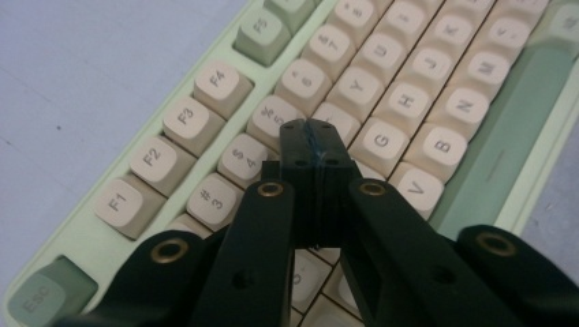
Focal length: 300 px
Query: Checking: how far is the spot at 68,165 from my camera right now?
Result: The depth is 15.2 centimeters.
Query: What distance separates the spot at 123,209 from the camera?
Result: It's 10.2 centimeters away.
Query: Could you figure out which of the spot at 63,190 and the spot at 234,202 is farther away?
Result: It would be the spot at 63,190.
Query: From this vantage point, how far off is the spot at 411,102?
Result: It's 11.1 centimeters away.
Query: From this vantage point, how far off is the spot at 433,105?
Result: Roughly 11.7 centimeters.
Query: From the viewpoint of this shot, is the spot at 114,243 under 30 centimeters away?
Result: yes
